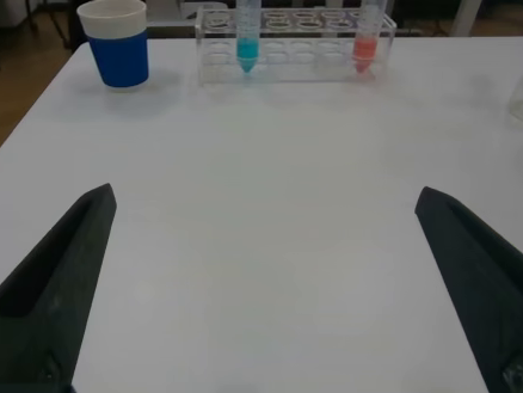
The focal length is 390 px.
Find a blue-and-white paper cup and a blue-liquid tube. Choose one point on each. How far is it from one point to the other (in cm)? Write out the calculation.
Blue-and-white paper cup: at (114, 18), depth ≈ 41.1 cm
Blue-liquid tube: at (248, 17), depth ≈ 44.9 cm
Difference in the image plane ≈ 14.7 cm
Depth difference = 44.9 - 41.1 = 3.8 cm
Straight-line distance = √(difference in the image plane² + depth difference²) = √(14.7² + 3.8²) = 15.2 cm
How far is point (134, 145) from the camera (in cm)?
39.4
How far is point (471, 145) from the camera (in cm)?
39.7
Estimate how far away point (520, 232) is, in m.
0.308
